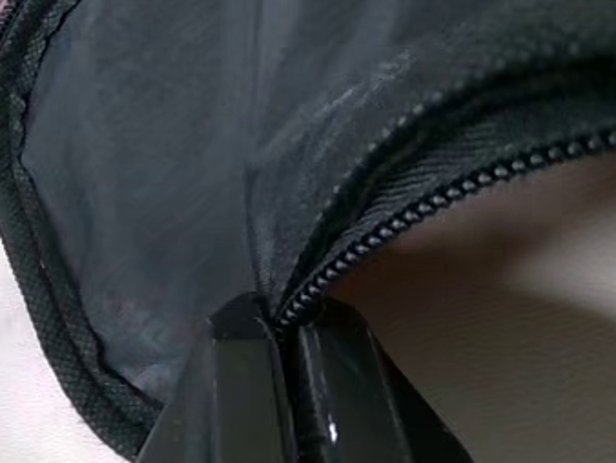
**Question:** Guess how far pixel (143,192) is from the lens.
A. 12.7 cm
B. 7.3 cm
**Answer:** A. 12.7 cm

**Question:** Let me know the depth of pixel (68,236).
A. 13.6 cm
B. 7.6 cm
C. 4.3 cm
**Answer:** A. 13.6 cm

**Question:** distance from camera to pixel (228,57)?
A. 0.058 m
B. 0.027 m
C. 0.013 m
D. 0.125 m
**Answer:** D. 0.125 m

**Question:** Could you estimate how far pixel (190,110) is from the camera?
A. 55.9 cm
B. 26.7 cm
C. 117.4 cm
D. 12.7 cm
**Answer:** D. 12.7 cm

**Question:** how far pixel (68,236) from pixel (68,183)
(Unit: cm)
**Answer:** 1.1 cm

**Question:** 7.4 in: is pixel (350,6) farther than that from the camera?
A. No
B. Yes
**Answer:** A. No

